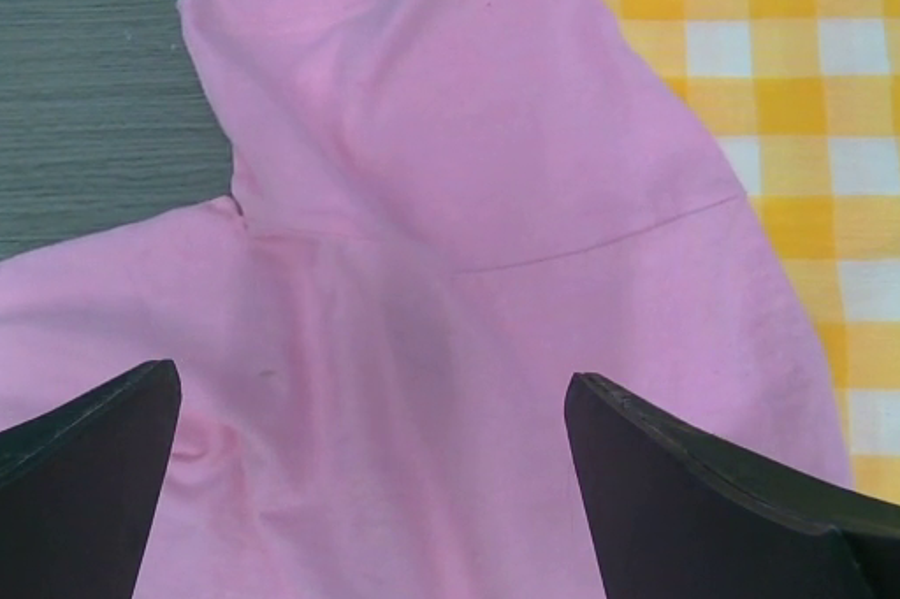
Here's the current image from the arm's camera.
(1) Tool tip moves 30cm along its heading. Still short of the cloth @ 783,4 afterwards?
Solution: no
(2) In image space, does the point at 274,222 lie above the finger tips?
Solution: yes
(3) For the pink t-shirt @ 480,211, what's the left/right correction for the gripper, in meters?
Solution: right: 0.041m
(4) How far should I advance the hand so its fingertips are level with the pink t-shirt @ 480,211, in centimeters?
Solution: approx. 11.9cm
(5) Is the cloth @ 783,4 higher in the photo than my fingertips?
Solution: yes
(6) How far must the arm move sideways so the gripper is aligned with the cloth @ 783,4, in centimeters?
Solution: right: 16.6cm
